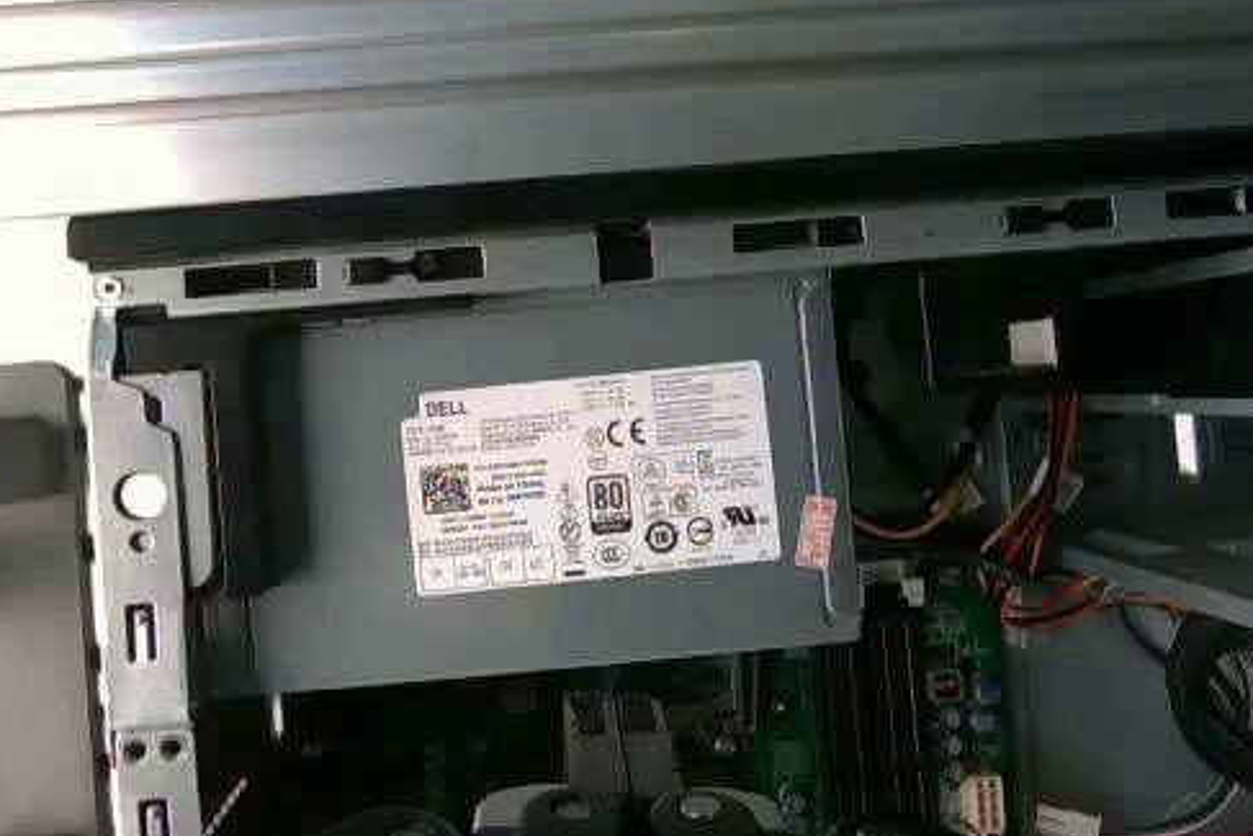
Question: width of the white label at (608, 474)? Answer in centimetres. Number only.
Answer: 4.2

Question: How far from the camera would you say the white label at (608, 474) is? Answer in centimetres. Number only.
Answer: 21.5

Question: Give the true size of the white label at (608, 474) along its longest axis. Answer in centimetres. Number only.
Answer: 7.7

